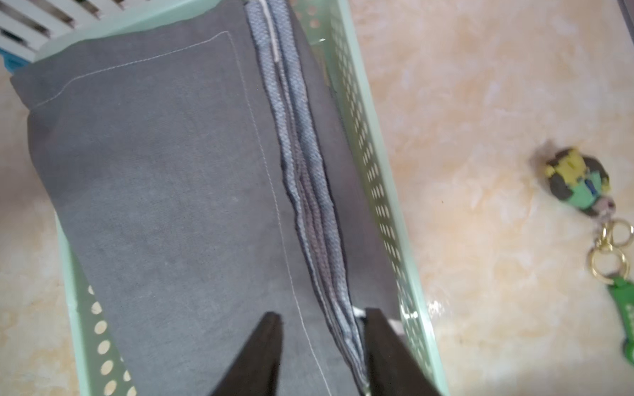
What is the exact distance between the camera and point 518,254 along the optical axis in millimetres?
221

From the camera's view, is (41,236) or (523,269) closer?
(523,269)

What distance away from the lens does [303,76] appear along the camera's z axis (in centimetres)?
15.6

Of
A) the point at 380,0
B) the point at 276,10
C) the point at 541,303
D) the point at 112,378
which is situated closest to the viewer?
the point at 276,10

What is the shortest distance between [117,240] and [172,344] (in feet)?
0.255

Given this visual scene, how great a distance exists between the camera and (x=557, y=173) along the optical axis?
20.1cm

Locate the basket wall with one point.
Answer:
(382, 206)

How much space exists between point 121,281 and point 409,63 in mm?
304

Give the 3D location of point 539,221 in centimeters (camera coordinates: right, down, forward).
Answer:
(20.5, 2.0, 22.0)

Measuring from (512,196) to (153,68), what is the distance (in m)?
0.314

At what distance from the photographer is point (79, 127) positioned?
162mm

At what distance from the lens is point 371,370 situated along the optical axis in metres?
0.087

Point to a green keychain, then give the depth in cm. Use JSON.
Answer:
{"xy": [582, 183], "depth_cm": 19.5}

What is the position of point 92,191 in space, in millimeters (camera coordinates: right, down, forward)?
(-153, -4, 162)

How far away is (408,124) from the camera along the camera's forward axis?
239 mm

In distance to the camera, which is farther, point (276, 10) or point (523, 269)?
point (523, 269)

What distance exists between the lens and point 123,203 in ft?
0.527

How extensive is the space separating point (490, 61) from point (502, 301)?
21.4 cm

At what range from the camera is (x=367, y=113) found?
0.155 metres
